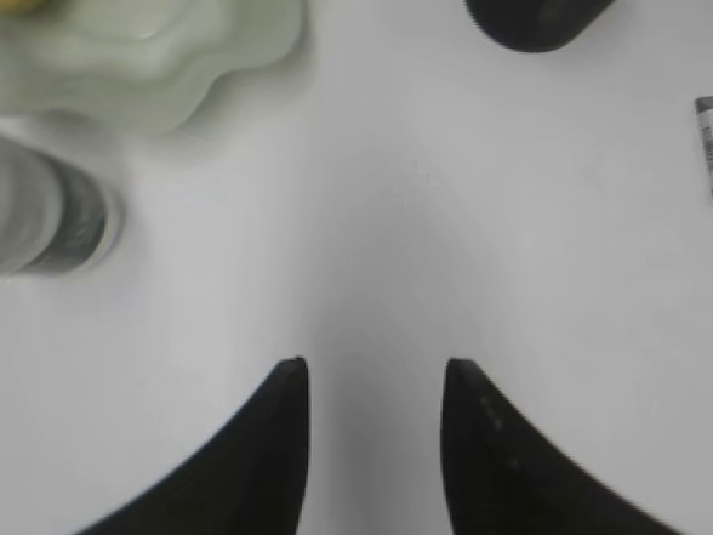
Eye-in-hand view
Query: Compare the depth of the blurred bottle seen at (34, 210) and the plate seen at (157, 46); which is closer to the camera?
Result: the blurred bottle
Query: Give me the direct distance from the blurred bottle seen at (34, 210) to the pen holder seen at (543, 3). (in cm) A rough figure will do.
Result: 24 centimeters
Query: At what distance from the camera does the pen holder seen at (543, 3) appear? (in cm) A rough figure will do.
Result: 29 centimeters
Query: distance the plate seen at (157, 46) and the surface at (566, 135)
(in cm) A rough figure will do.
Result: 23 centimeters
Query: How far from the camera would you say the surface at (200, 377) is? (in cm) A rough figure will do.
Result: 31 centimeters
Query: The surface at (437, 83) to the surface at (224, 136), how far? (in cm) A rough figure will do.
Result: 12 centimeters
